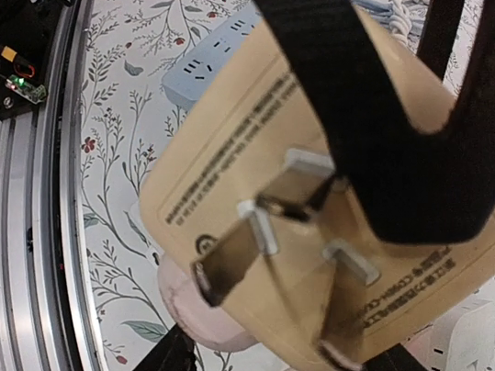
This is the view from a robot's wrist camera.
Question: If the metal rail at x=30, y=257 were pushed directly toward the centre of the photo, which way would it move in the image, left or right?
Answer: right

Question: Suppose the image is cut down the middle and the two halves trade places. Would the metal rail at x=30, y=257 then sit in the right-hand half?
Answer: yes

